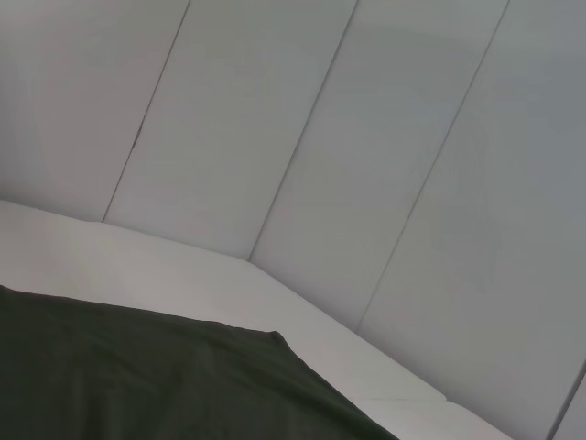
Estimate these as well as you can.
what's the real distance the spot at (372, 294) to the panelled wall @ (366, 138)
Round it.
34 centimeters.

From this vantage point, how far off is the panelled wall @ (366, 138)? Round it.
121 centimeters.

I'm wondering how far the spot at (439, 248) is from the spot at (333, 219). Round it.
26 centimeters.

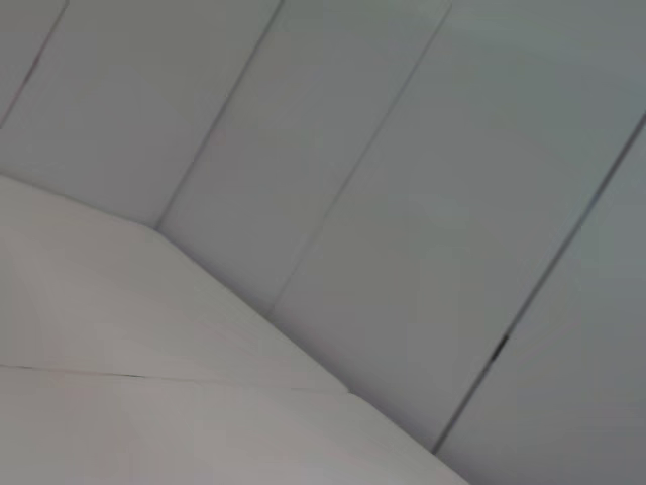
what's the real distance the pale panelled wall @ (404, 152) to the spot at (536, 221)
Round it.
27 centimeters.

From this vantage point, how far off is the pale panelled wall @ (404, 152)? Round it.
109 centimeters.

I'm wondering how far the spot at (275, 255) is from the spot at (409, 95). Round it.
39 centimeters.

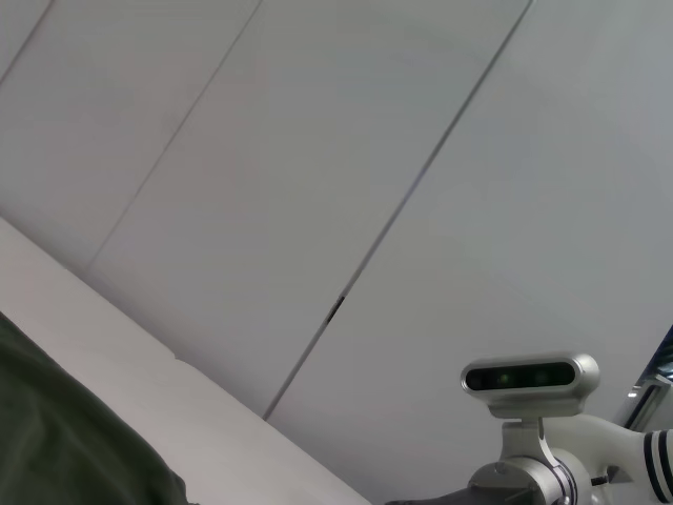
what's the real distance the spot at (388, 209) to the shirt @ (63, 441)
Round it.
58 centimeters.

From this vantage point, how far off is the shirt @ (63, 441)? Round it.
47 centimeters.

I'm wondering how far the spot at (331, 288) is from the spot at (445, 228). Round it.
19 centimeters.

